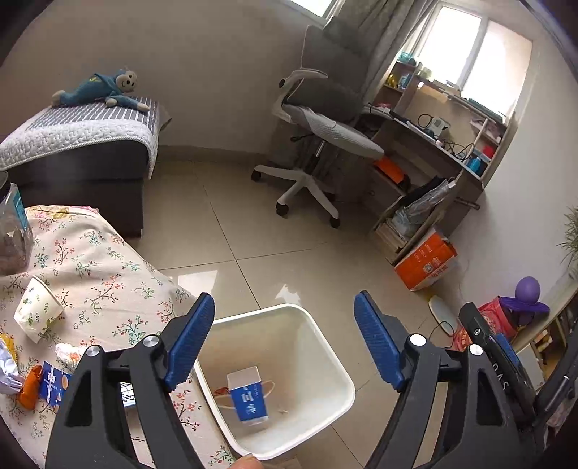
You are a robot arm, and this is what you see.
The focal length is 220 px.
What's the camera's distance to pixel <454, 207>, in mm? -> 1057 mm
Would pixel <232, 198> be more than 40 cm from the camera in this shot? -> Yep
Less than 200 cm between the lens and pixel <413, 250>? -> Yep
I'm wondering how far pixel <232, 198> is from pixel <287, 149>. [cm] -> 53.4 cm
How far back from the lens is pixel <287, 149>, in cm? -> 131.0 cm
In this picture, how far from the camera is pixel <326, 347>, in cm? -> 34.5 cm
